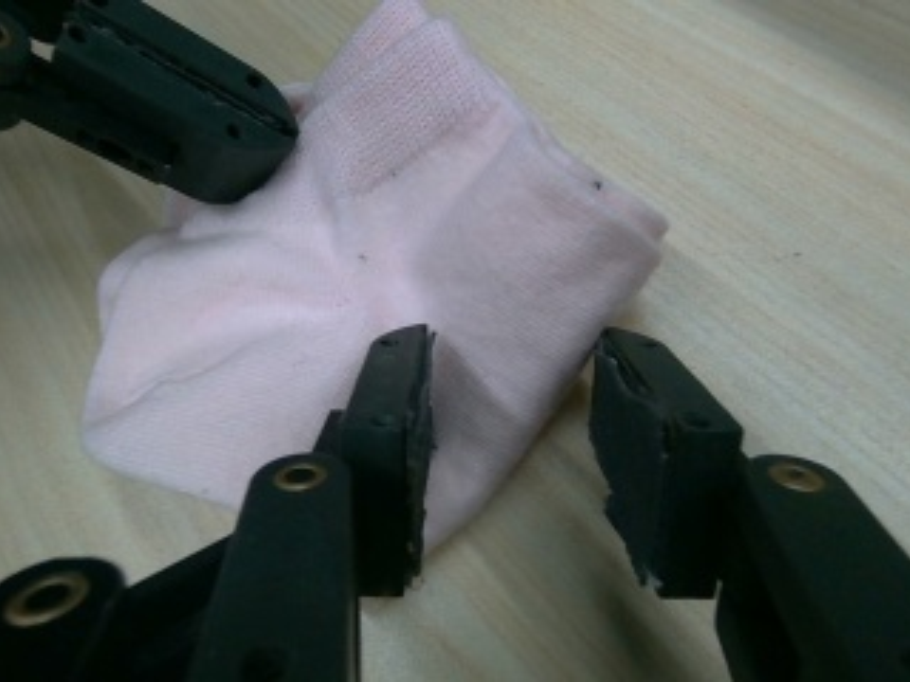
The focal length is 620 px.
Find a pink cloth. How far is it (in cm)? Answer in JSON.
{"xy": [427, 220], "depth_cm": 10.0}
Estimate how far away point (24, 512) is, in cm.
12.6
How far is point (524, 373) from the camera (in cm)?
9.1
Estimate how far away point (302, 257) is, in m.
0.10
